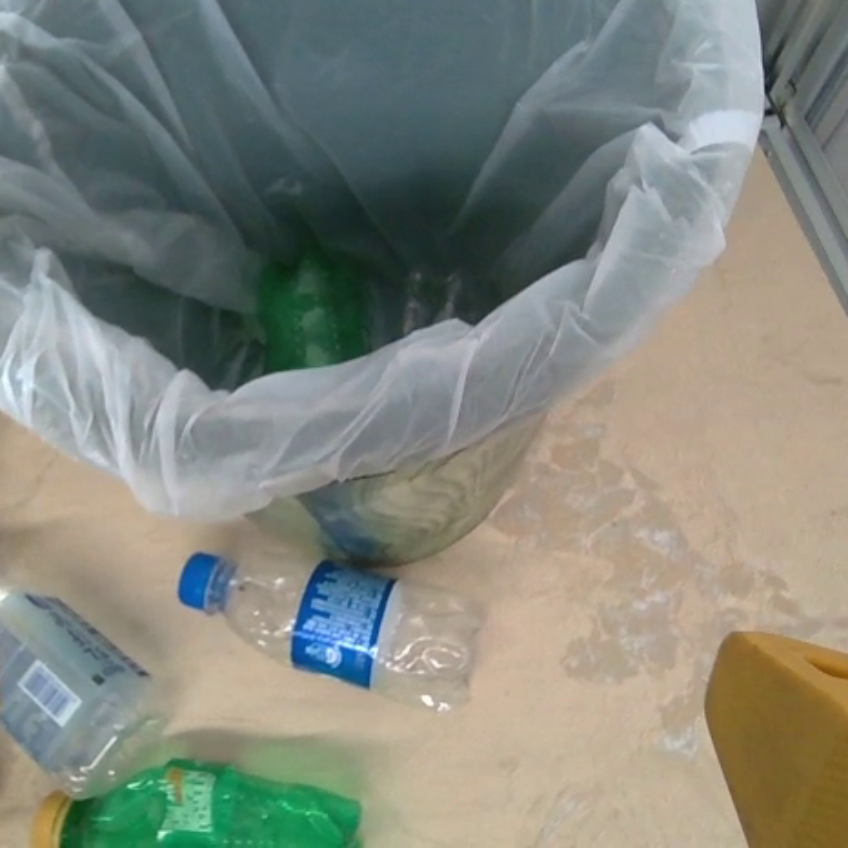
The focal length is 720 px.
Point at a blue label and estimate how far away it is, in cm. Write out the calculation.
Pixel: (343, 603)
Endpoints: (328, 674), (354, 570)
Apparent span = sqrt((354 - 328)**2 + (674 - 570)**2) = 107 px
True span ~ 5.1 cm
Depth = focal length * true span / apparent span = 720 * 5.1 / 107 = 34.3 cm
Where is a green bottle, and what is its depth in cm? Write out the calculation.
Pixel: (186, 803)
Endpoints: (44, 803), (357, 803)
Apparent span = 357 - 44 = 313 px
True span ~ 15.6 cm
Depth = focal length * true span / apparent span = 720 * 15.6 / 313 = 35.9 cm
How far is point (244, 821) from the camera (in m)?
0.334
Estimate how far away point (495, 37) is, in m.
0.282
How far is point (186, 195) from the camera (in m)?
0.350
